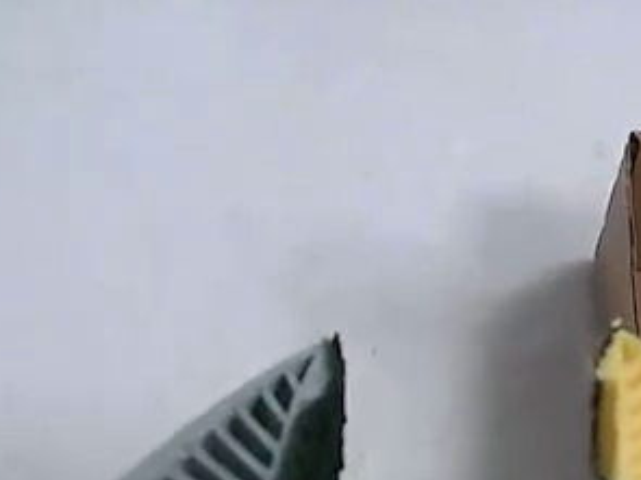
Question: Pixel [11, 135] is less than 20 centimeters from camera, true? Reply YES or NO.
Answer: NO

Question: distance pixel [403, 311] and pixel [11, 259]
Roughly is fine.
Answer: That's roughly 12 centimeters.

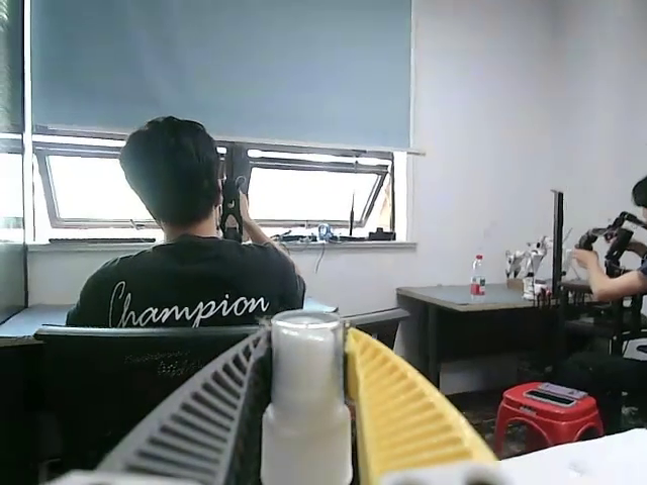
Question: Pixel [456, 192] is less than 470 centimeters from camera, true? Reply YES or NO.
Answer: YES

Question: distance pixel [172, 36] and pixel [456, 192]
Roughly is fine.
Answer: That's roughly 162 centimeters.

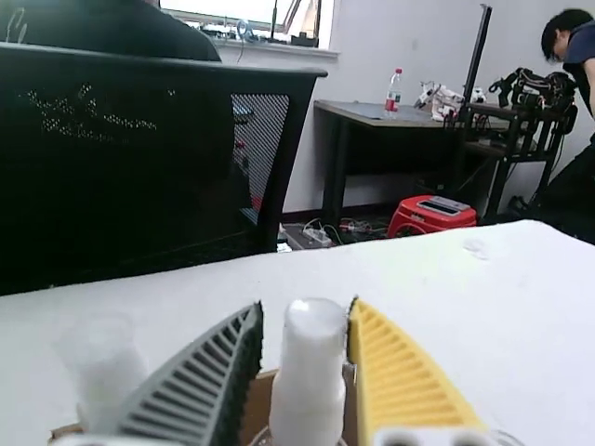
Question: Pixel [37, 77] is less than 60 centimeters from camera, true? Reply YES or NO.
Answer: YES

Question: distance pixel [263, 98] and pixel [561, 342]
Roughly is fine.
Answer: That's roughly 42 centimeters.

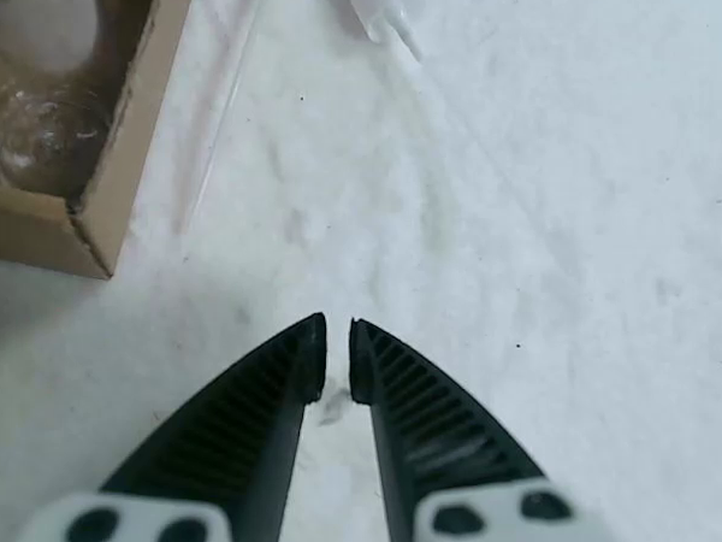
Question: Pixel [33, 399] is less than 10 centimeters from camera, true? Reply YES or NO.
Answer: NO

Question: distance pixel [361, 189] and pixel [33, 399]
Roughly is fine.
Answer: That's roughly 13 centimeters.

